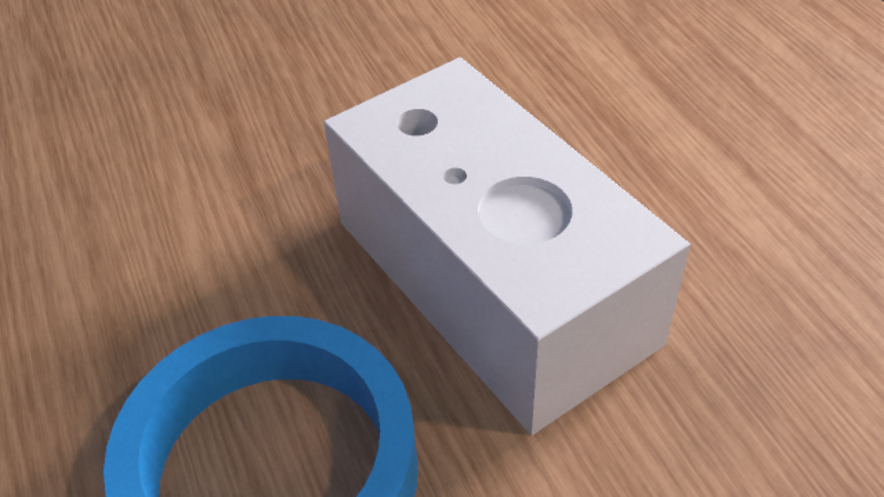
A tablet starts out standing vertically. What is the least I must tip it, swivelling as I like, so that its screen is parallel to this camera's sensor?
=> 48 degrees.
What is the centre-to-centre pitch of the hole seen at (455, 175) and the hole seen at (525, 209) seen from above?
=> 2.9 cm.
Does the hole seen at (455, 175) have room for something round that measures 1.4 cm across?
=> No.
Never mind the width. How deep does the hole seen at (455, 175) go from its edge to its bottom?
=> 0.4 cm.
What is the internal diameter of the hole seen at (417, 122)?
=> 1.5 cm.
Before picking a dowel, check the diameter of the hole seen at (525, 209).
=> 3.2 cm.
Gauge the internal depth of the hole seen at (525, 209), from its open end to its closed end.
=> 0.4 cm.
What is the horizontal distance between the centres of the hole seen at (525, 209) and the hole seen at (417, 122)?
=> 5.9 cm.
